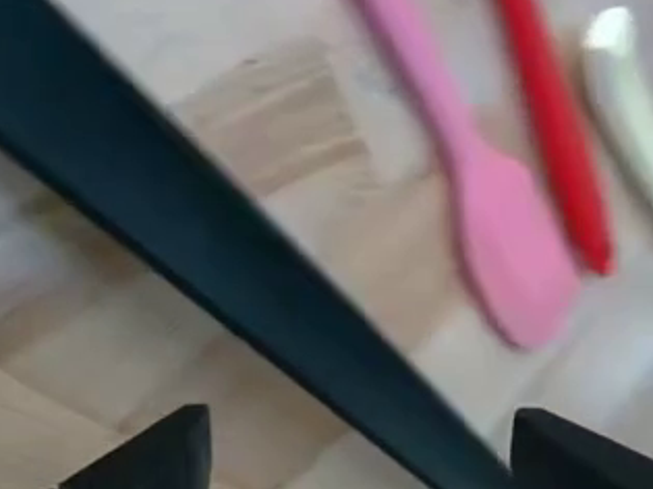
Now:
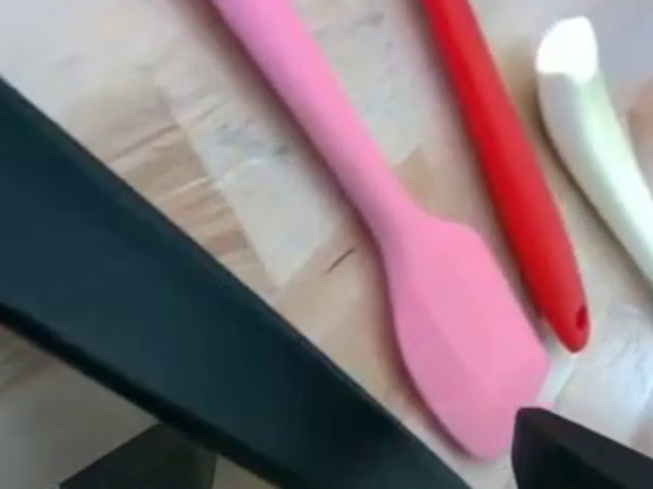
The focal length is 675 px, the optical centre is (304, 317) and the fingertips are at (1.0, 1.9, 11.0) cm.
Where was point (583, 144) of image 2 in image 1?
[617, 108]
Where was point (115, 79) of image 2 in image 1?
[292, 29]
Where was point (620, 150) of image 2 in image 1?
[650, 117]
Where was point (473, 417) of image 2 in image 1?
[521, 314]
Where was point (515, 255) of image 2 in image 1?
[557, 193]
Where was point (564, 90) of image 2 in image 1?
[604, 63]
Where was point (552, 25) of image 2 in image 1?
[600, 12]
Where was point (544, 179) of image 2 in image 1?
[583, 133]
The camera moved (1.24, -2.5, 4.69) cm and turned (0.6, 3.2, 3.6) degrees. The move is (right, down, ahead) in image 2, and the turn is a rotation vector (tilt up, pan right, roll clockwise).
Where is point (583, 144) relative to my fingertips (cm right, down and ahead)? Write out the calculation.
Match in image 1: (617, 108)
Lens distortion: small
With the camera's turn undone = (617, 108) rotated by (-0.6, -3.2, -3.6) degrees = (558, 103)
Parallax in y = 103 - 144 = -41 px
Pixels from centre = 103 - 317 = -214 px
Depth = (focal length * move down - pixels from centre * move ahead) / parallax = (675 * (-2.5) - (-214) * 4.69) / (-41) = (-1687.5 - (-1003.66)) / (-41) = -683.84 / (-41) = 16.7 cm
Right of the camera = (x - centre x) * depth / focal length = (583 - 304) * 16.7 / 675 = 6.9 cm
Down from the camera = (y - centre y) * depth / focal length = (144 - 317) * 16.7 / 675 = -4.3 cm
From the fingertips = (right, down, depth) - fingertips = (6.9, -4.3, 16.7) - (1.0, 1.9, 11.0) = (5.9, -6.2, 5.7) cm
Would the fingertips close on that exact spot? no
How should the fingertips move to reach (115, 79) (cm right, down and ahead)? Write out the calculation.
Match in image 1: (292, 29)
Lens distortion: small
With the camera's turn undone = (292, 29) rotated by (-0.6, -3.2, -3.6) degrees = (237, 39)
Parallax in x = 237 - 115 = 122 px
Pixels from centre = 237 - 304 = -67 px
Depth = (focal length * move right - pixels from centre * move ahead) / parallax = (675 * 1.24 - (-67) * 4.69) / 122 = (837 - (-314.23)) / 122 = 1151.23 / 122 = 9.4 cm
Right of the camera = (x - centre x) * depth / focal length = (115 - 304) * 9.4 / 675 = -2.6 cm
Down from the camera = (y - centre y) * depth / focal length = (79 - 317) * 9.4 / 675 = -3.3 cm
From the fingertips = (right, down, depth) - fingertips = (-2.6, -3.3, 9.4) - (1.0, 1.9, 11.0) = (-3.6, -5.2, -1.6) cm
Would the fingertips close on that exact spot? no
